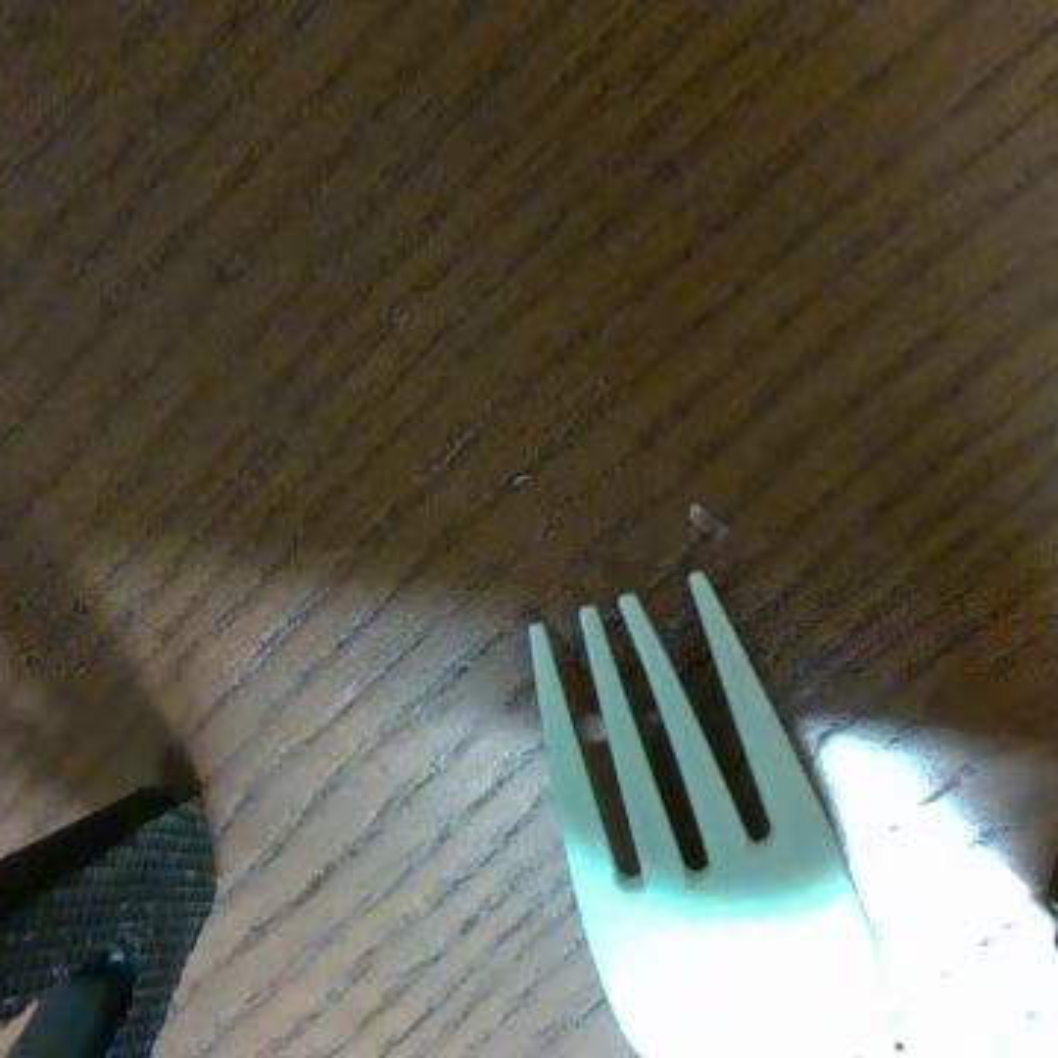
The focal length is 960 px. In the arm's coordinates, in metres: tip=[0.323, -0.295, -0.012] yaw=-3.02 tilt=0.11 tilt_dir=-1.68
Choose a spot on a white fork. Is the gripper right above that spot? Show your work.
White fork: at (730, 941)
Where the gripper would land: (624, 874)
Offset right in the picture ≈ 0.010 m
Offset up in the picture ≈ 0.000 m
Picture right, in the arm's axes = (cos(yaw), sin(yaw)) = (cos(-3.02), sin(-3.02)) = (-0.993, -0.121)
Picture up, in the arm's axes = (-sin(yaw), cos(yaw)) = (0.121, -0.993)
Move = offset right * picture right + offset up * picture up = 0.010 * (-0.993, -0.121) + 0.000 * (0.121, -0.993) = (-0.010, -0.001) m
Target = tip + move = (0.323, -0.295) + (-0.010, -0.001) = (0.313, -0.296) m
Distance to move = sqrt((-0.010)^2 + (-0.001)^2) = 0.010 m
Lined up (within 0.02 m)? 0.010 < 0.02, so yes
